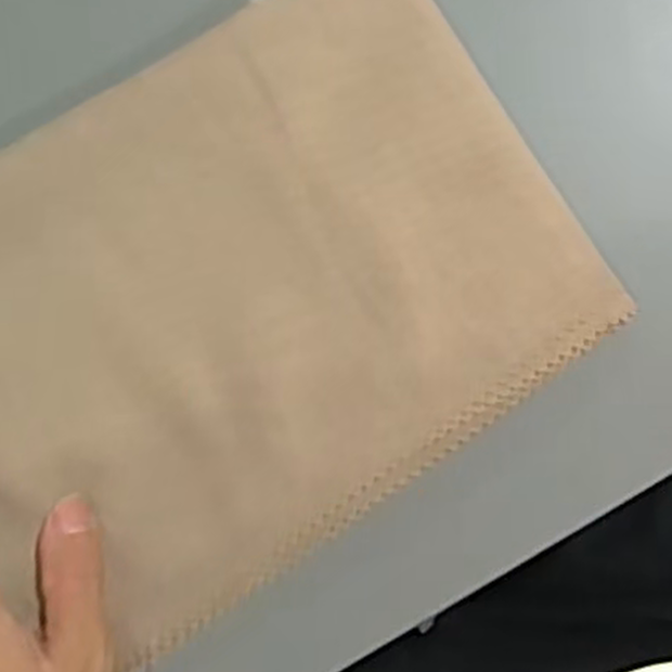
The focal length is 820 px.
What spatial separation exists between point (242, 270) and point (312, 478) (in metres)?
0.093

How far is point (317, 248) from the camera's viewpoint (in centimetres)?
37.1

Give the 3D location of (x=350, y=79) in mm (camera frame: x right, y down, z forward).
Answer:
(7, -120, 370)

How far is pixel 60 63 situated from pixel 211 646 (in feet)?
1.146

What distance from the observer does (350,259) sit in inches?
14.51

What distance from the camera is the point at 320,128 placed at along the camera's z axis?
37.1 cm

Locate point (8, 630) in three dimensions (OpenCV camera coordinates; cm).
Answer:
(-12.0, 10.4, 36.3)

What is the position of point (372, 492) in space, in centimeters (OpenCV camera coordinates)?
(1.7, 6.0, 36.8)

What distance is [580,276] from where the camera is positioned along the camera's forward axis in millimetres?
358

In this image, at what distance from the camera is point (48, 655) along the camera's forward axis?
37.0 centimetres

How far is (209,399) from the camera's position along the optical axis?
377 millimetres

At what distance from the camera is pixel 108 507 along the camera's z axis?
0.383m

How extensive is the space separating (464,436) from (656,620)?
0.167 metres

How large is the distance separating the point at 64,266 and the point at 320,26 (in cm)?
15.6

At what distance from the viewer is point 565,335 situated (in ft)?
1.171

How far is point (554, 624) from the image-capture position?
44.7 cm

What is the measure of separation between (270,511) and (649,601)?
20.9 centimetres
